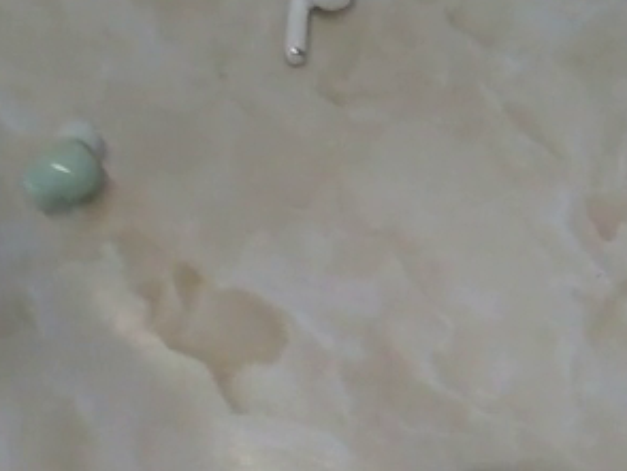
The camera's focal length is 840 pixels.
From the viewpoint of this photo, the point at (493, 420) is 8 inches away.
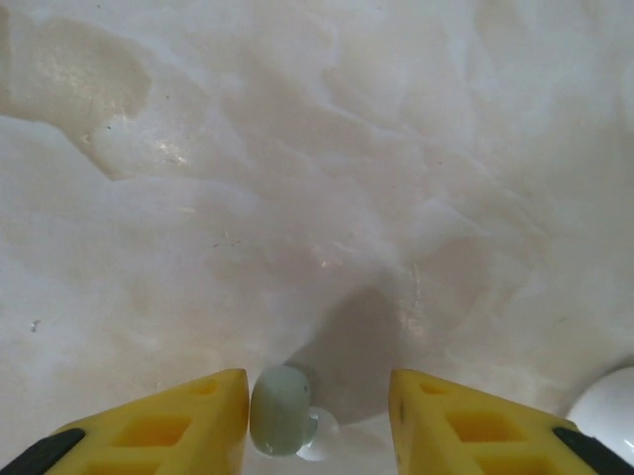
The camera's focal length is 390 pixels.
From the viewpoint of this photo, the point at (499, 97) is 4 inches away.
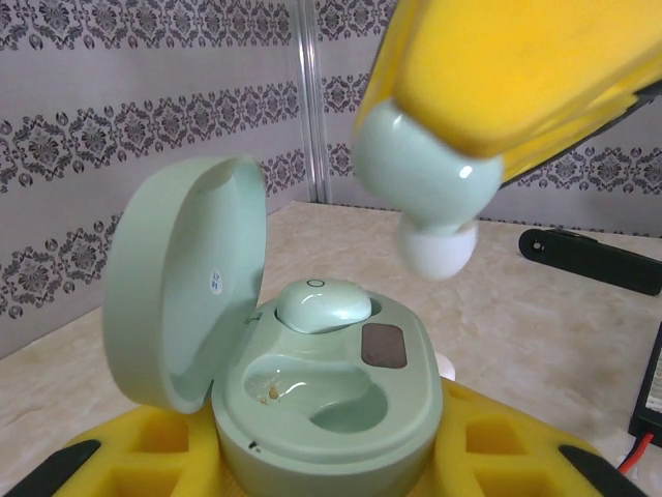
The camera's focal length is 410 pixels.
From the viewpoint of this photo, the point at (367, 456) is 2 inches away.
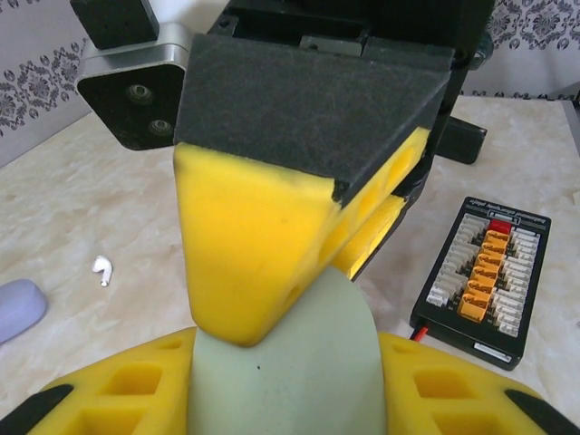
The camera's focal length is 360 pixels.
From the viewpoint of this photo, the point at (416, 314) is 10 inches away.
